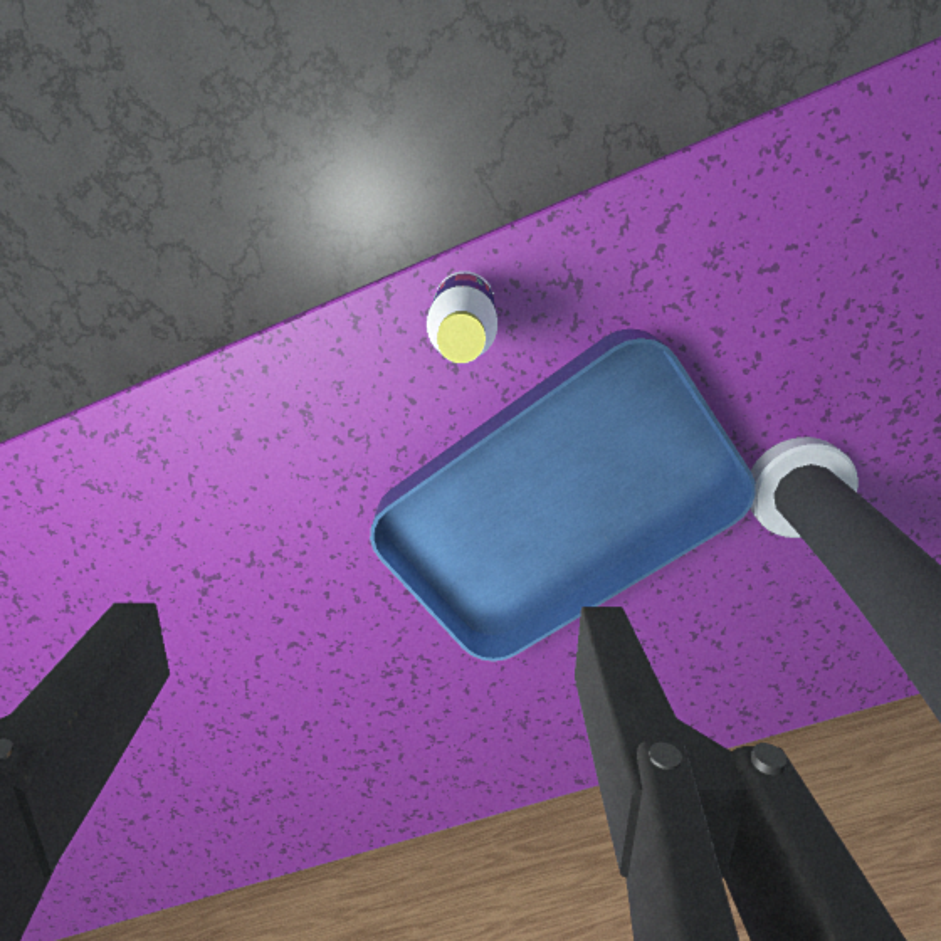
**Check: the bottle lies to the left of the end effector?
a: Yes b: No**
b

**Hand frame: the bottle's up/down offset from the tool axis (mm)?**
up by 11 millimetres

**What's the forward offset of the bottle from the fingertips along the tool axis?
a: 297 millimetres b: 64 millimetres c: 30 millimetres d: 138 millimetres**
a

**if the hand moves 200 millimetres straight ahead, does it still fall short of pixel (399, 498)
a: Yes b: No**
a

